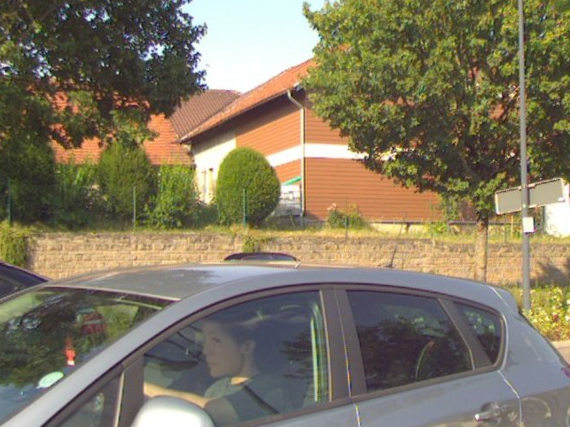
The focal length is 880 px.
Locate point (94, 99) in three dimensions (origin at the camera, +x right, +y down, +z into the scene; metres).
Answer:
(-2.40, -1.37, 11.24)

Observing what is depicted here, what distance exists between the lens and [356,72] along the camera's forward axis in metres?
16.6

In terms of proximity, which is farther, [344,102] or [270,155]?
[270,155]

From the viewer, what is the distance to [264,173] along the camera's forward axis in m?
27.1

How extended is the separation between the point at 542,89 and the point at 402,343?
14450 mm

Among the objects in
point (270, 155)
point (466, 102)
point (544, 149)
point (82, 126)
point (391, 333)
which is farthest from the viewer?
point (270, 155)

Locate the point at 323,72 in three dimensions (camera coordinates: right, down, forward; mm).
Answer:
(767, -2706, 17732)

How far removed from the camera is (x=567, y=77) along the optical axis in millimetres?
15827

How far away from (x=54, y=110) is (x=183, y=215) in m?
16.2

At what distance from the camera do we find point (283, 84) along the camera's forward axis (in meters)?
31.8

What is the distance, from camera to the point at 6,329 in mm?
3518

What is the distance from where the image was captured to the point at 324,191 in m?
30.7

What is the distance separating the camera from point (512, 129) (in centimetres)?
1785

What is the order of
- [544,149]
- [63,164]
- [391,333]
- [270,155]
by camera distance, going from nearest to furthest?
[391,333] < [544,149] < [63,164] < [270,155]

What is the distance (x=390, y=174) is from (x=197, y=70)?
9125 mm

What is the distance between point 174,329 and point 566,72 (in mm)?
14514

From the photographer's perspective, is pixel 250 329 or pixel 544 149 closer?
pixel 250 329

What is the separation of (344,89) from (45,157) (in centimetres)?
1097

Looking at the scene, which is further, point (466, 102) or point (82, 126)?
point (466, 102)

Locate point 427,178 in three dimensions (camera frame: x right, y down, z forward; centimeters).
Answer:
(327, -77, 2012)

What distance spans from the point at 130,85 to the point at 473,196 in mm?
9102

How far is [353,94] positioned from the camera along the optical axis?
1787 centimetres

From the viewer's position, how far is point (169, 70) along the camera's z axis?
35.8ft
